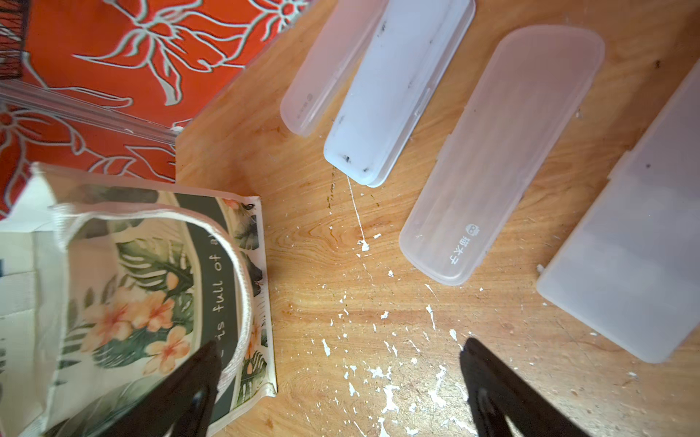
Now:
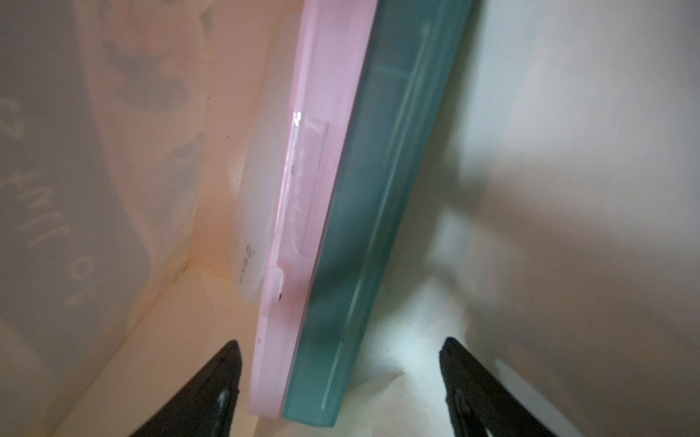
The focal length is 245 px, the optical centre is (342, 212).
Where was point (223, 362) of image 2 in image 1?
on the gripper
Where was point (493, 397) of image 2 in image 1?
on the gripper
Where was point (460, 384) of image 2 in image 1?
on the gripper
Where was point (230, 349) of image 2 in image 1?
on the gripper
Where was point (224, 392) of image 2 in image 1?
on the gripper
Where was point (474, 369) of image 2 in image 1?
on the gripper
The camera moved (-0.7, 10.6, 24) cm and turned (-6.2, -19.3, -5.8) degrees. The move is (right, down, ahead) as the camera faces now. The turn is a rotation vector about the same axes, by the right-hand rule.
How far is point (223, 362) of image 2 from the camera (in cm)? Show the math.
Match in image 1: it moves with the camera, so can't triangulate
Depth by eye ≈ 8.3 cm
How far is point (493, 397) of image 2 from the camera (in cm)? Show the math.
Match in image 1: it moves with the camera, so can't triangulate
Depth by eye ≈ 6.8 cm
